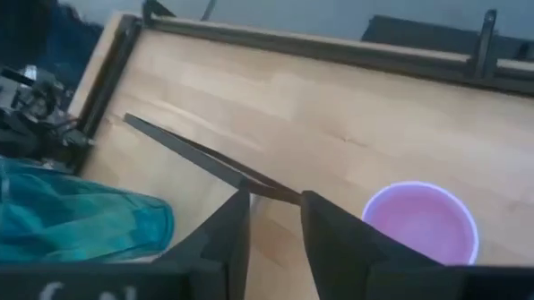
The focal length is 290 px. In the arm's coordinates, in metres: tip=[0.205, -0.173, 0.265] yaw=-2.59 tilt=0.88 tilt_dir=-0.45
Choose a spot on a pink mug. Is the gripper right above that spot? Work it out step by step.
Pink mug: pixel (419, 223)
Where the gripper would land: (393, 248)
Offset right in the image: about 0.032 m
Offset up in the image: about 0.025 m
Image right, in the arm's axes = (cos(yaw), sin(yaw)) = (cos(-2.59), sin(-2.59)) = (-0.852, -0.524)
Image up, in the arm's axes = (-sin(yaw), cos(yaw)) = (0.524, -0.852)
Move = offset right * image right + offset up * image up = 0.032 * (-0.852, -0.524) + 0.025 * (0.524, -0.852) = (-0.014, -0.038) m
New position = tip + move = (0.205, -0.173) + (-0.014, -0.038) = (0.191, -0.211) m
Distance to move = sqrt((-0.014)^2 + (-0.038)^2) = 0.040 m
Lined up (within 0.02 m)? 0.040 >= 0.02, so no
